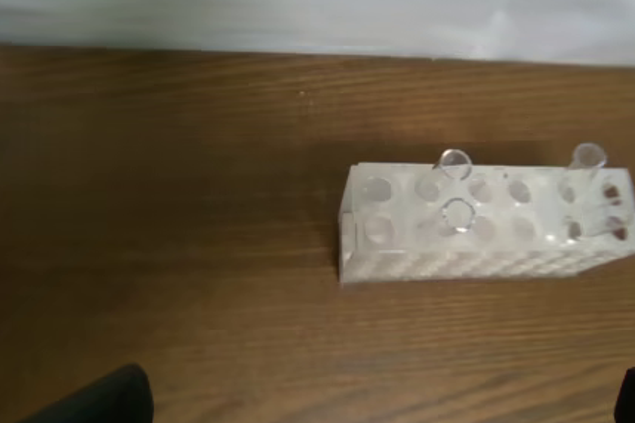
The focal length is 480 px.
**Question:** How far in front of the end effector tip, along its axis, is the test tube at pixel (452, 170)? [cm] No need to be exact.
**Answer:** Around 19 cm.

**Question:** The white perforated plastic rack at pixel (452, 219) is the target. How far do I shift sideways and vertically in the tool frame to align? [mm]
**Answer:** Right by 29 mm and down by 48 mm.

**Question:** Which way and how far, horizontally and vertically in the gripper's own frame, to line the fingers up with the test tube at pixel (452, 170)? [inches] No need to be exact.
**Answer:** Right by 1 in and down by 1 in.

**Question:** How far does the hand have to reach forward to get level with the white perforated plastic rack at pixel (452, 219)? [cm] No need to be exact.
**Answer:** Around 18 cm.

